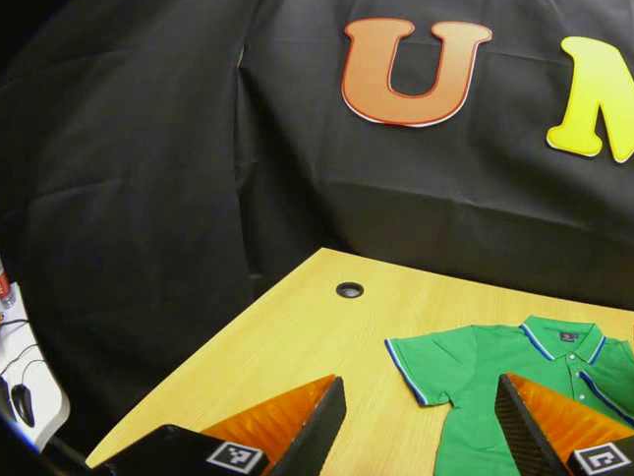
Question: Let me know the depth of the green shirt seen at (489, 446).
a) 120 millimeters b) 225 millimeters c) 422 millimeters
Answer: b

Question: What's the front-to-back distance from point (540, 207) to the black cloth wall seen at (196, 141), relative to the camera?
a) 395 millimeters b) 140 millimeters c) 235 millimeters
Answer: b

Question: Point (302, 52) is how far from the camera?
a) 834 millimeters b) 304 millimeters c) 596 millimeters d) 425 millimeters
Answer: c

Question: How far from the camera would you say point (344, 305) is?
a) 267 millimeters b) 134 millimeters c) 1060 millimeters d) 532 millimeters
Answer: d

